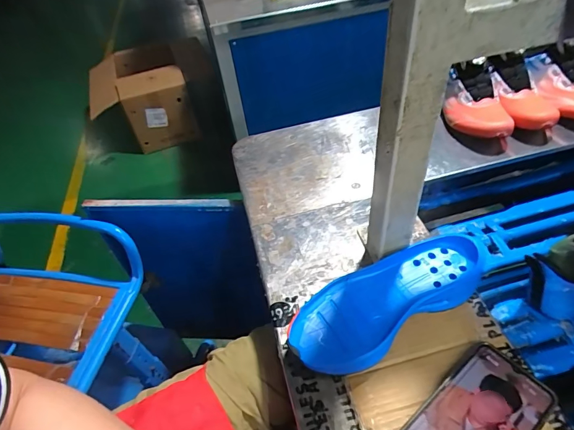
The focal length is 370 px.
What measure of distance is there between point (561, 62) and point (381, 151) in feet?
1.635

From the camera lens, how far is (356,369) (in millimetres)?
360

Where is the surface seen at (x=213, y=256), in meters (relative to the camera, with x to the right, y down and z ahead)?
(-0.173, 0.096, 0.860)

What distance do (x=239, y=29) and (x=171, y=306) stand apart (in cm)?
92.1

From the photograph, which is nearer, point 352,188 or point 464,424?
point 464,424

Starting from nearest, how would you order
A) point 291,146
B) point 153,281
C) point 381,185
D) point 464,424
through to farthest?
1. point 464,424
2. point 381,185
3. point 291,146
4. point 153,281

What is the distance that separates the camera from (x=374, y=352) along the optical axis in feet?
1.204

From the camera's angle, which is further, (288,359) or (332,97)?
(332,97)

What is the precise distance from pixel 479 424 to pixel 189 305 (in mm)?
815

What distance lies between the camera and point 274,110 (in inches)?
67.01

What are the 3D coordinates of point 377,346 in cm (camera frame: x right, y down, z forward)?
(9.1, 13.2, 36.9)

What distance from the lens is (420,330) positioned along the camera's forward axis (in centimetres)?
40.7

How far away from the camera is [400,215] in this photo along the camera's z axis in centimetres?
41.3

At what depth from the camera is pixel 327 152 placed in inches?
25.87

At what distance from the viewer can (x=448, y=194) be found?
620mm

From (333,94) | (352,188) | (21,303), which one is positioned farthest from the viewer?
(333,94)

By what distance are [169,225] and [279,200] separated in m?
0.295

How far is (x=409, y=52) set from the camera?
0.275 metres

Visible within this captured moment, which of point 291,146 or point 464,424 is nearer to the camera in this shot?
point 464,424

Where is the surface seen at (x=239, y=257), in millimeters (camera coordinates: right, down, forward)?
(-113, 100, 865)

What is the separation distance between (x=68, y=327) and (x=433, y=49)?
0.765m

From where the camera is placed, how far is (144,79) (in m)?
2.015

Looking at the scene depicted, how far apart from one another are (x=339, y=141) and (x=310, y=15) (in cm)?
78.4
